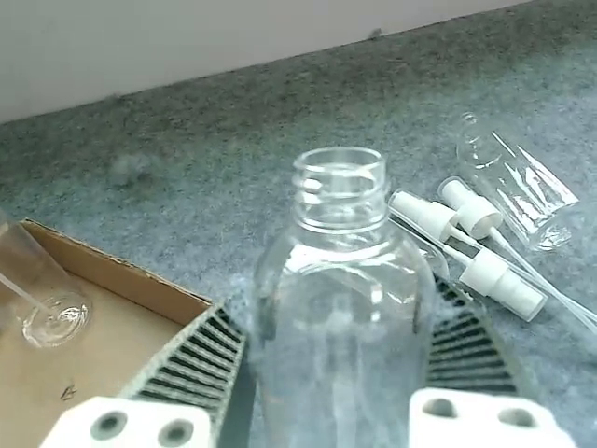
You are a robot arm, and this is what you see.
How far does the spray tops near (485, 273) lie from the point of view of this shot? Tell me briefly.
The distance between the lens and the spray tops near (485, 273) is 23.0 cm.
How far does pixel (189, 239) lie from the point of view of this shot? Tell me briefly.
The distance between the lens and pixel (189, 239) is 28.3 cm.
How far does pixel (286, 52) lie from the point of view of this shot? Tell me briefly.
The distance between the lens and pixel (286, 52) is 41.9 cm.
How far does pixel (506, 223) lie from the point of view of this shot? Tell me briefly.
The distance between the lens and pixel (506, 223) is 27.3 cm.
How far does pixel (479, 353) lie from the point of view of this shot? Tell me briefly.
The distance between the lens and pixel (479, 353) is 9.3 cm.
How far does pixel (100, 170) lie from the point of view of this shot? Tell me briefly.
The distance between the lens and pixel (100, 170) is 33.4 cm.
